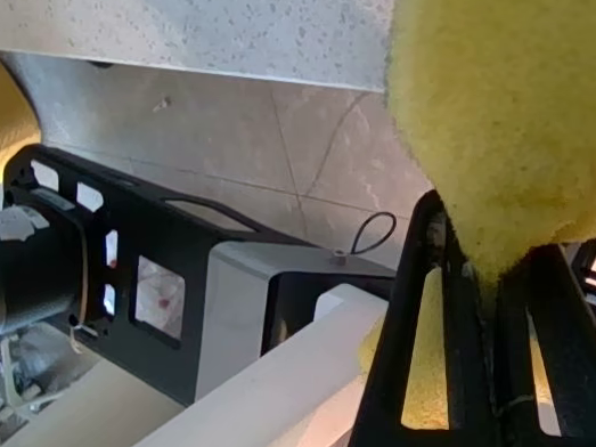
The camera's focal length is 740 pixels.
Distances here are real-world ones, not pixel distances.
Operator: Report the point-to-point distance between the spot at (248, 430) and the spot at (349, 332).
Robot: 10.1 cm
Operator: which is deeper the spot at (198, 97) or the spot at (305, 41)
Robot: the spot at (198, 97)
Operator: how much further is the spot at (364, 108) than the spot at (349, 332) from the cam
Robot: 107.2 cm
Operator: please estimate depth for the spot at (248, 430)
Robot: 33.0 cm
